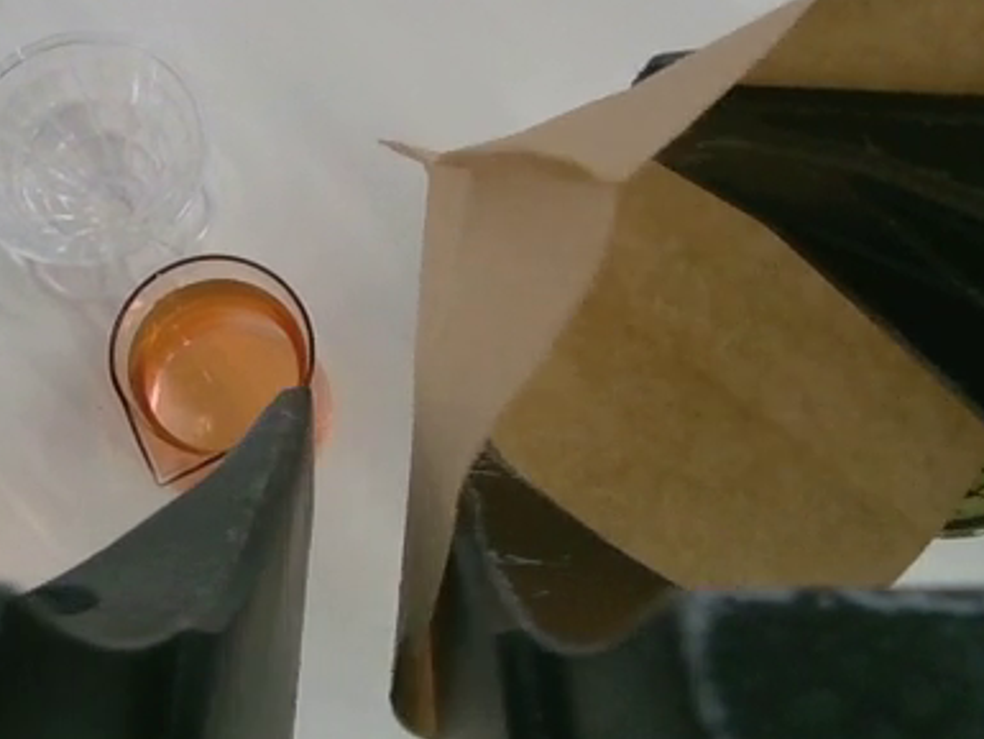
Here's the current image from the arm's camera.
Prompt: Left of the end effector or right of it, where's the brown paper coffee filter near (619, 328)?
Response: right

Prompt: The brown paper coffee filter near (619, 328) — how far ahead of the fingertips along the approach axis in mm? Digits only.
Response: 17

